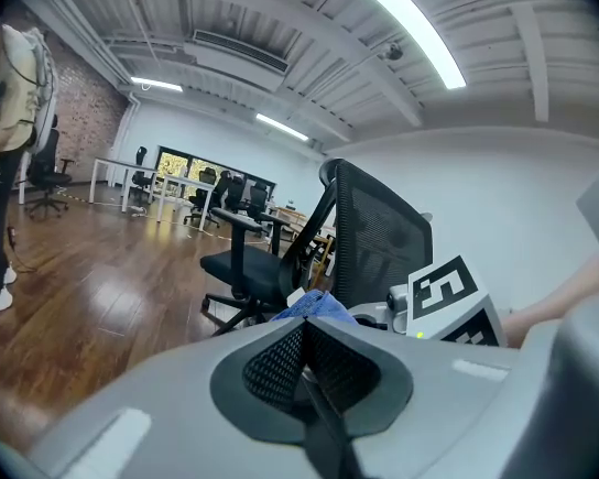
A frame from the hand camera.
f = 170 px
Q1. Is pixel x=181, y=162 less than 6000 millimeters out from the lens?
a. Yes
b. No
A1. a.

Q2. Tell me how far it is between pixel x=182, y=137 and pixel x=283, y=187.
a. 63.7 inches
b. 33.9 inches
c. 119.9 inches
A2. c.

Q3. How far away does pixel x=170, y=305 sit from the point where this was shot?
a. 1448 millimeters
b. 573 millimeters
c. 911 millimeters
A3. c.

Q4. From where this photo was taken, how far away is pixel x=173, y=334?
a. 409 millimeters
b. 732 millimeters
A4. b.

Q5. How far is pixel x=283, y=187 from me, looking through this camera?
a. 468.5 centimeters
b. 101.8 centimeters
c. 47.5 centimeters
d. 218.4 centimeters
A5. a.

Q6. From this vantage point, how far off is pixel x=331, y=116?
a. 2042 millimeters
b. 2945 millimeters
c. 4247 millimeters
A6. b.

